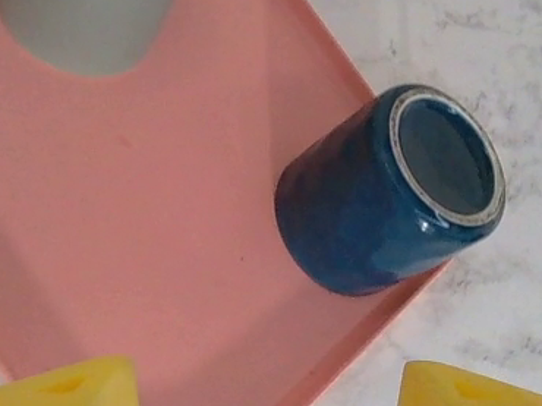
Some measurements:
Operator: If horizontal pixel positions are counted from the image's left edge, is the dark blue mug's value larger or smaller than the gripper's?
Robot: Larger
Operator: Suppose the lens faces south horizontally: is the dark blue mug more to the west or east of the image centre?
Robot: West
